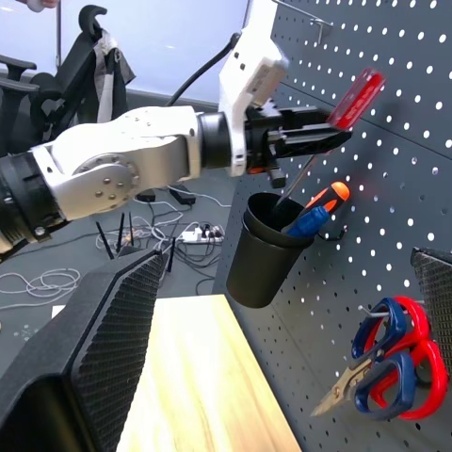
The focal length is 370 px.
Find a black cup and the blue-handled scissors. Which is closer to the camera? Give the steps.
Black cup: pixel (267, 253), depth ≈ 35.4 cm
Blue-handled scissors: pixel (377, 344), depth ≈ 27.9 cm
Compare the depths: 27.9 < 35.4
Closer to the camera: blue-handled scissors
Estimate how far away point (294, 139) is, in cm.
30.8
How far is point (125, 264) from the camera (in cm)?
8.4
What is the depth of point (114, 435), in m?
0.07
